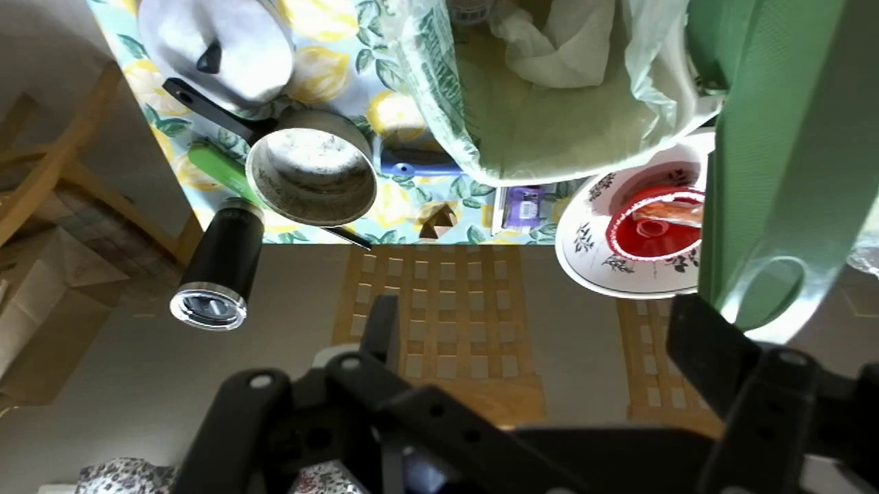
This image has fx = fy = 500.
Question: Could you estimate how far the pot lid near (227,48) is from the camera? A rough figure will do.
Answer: 21 inches

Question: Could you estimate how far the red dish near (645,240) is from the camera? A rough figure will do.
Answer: 29 inches

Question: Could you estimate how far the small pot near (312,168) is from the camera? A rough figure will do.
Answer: 27 inches

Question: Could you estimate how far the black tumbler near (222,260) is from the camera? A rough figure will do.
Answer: 26 inches

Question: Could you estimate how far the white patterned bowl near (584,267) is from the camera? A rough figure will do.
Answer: 31 inches

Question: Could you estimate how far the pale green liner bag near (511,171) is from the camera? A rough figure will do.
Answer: 17 inches

